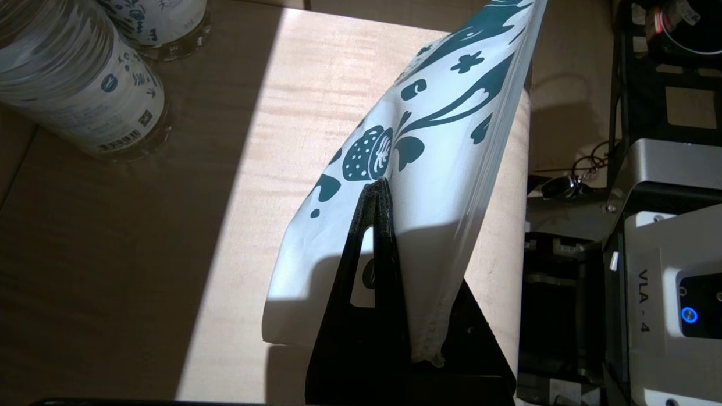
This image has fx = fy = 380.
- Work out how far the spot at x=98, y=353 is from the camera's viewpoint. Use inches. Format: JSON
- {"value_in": 8.9}
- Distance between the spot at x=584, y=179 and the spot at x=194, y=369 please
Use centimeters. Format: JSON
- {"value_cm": 52.9}
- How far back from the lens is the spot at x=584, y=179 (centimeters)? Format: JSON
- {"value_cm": 52.8}
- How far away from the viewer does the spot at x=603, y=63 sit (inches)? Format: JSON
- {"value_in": 48.1}
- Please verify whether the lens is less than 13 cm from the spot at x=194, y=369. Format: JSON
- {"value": false}
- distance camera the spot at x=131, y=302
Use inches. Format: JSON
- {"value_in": 9.2}
